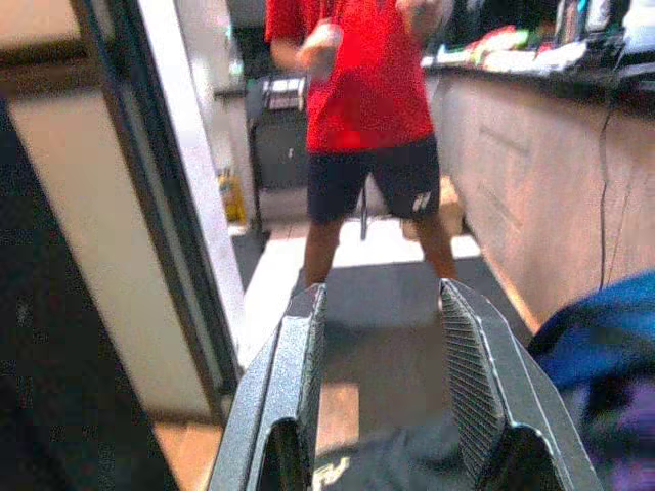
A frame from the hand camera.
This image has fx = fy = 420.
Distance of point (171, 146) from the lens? about 37.2 in
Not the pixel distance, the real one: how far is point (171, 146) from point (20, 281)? about 29.4 in
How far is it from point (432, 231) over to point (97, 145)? about 36.7 in
